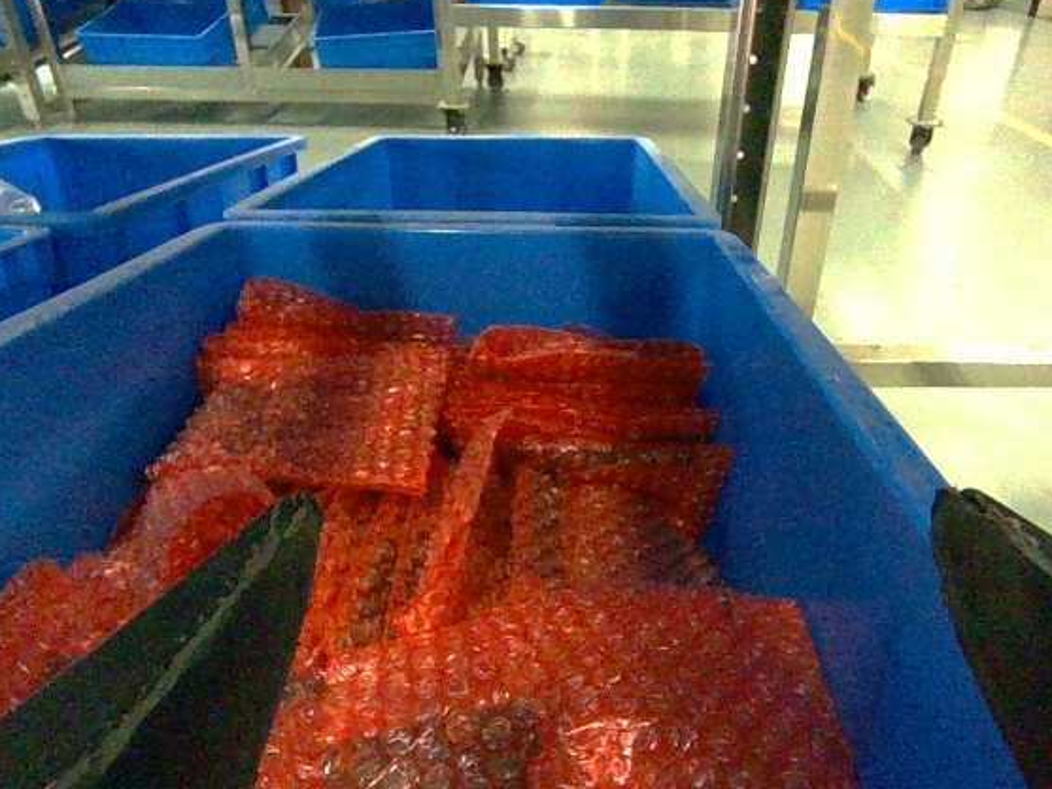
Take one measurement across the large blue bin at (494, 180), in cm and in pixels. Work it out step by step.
Real size ≈ 34.7 cm
Endpoints: (292, 177), (690, 183)
Size in pixels = √((690 − 292)² + (183 − 177)²) = 398 px
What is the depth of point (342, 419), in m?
0.386
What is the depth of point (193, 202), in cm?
66.6
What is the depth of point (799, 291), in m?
0.805
